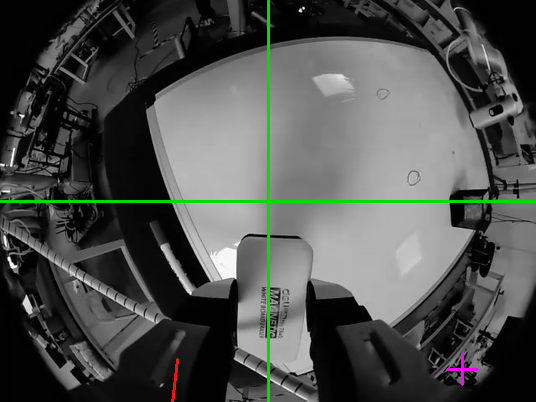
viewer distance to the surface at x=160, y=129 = 216 mm
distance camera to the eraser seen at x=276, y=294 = 97 mm
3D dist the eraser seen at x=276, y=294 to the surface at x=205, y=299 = 43 mm
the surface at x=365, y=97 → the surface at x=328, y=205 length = 198 mm
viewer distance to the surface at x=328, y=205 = 224 mm
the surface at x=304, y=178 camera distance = 223 mm
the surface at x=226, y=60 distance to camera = 217 mm
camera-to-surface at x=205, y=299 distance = 75 mm
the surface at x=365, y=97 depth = 224 mm
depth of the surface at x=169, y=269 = 222 mm
